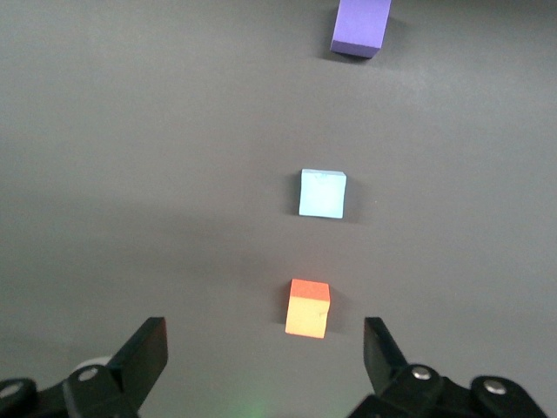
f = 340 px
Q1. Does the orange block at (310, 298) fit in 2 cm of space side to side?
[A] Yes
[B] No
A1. [B]

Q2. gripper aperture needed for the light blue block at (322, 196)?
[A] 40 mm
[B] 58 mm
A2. [B]

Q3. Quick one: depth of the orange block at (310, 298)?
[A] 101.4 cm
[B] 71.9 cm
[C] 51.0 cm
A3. [C]

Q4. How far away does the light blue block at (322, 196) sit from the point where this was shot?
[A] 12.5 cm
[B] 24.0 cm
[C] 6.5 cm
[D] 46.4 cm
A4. [D]

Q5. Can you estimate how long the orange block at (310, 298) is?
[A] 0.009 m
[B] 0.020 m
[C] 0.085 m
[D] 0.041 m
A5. [C]

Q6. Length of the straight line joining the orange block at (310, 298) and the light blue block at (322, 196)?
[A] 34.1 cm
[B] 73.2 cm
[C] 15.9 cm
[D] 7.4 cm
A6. [C]

